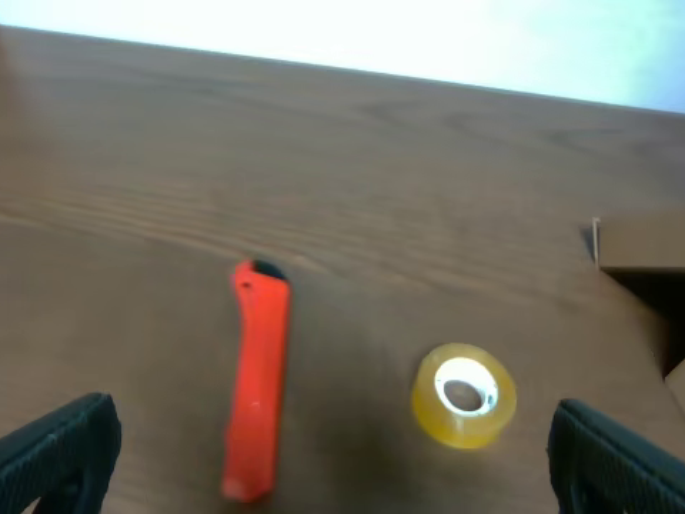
If the image is cropped to the columns between its left edge and the red box cutter's center, is the yellow tape roll's center inside the crop?
=> no
Which edge of the photo, right or left, is the yellow tape roll nearer to?
=> right
If the image is read out row by row starting from the top, is the red box cutter reached after the yellow tape roll?
=> no
If you index the photo as a matrix with rows counted from the top, does the yellow tape roll sit in a later row than the red box cutter?
=> yes
